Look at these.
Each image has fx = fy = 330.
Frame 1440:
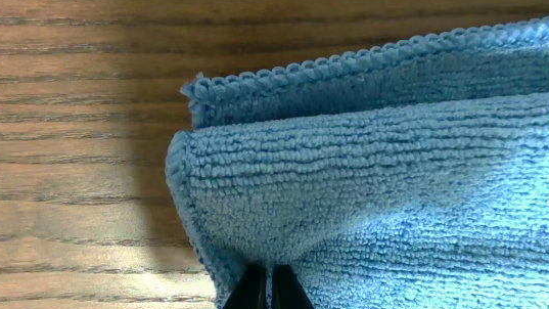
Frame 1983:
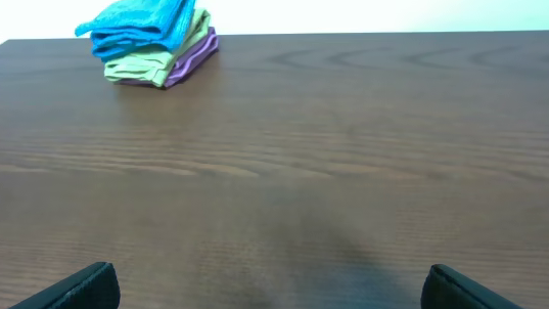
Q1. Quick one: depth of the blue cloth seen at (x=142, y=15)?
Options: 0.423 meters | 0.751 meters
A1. 0.423 meters

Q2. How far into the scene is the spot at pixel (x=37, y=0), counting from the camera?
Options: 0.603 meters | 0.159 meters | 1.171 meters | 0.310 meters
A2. 0.603 meters

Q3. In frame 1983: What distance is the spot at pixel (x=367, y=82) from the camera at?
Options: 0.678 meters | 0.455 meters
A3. 0.455 meters

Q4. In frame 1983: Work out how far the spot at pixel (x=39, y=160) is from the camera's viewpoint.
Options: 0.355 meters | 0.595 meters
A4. 0.355 meters

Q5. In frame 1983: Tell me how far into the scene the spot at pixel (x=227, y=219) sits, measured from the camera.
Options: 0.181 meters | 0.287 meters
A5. 0.287 meters

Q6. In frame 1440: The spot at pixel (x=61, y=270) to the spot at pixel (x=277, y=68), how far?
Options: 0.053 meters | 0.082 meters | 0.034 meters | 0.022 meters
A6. 0.082 meters

